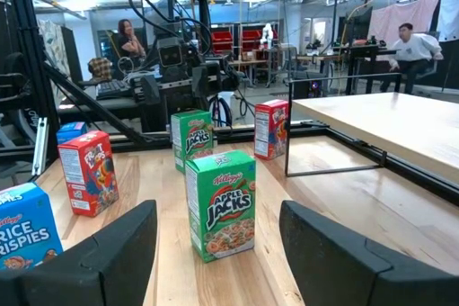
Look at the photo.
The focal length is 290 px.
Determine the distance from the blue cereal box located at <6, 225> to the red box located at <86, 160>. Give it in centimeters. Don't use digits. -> Nineteen centimetres
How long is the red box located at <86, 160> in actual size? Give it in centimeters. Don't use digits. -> Twelve centimetres
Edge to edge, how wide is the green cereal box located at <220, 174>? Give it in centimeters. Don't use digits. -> Eight centimetres
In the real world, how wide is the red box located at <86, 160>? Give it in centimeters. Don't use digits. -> Seven centimetres
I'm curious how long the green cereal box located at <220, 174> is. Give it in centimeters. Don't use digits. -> Thirteen centimetres
